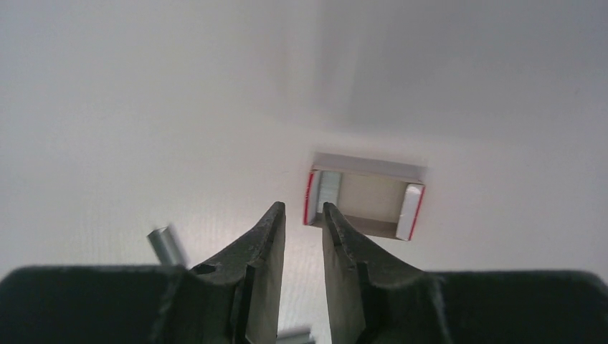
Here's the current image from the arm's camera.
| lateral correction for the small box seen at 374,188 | Right. |
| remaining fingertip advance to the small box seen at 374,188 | 3 centimetres. |
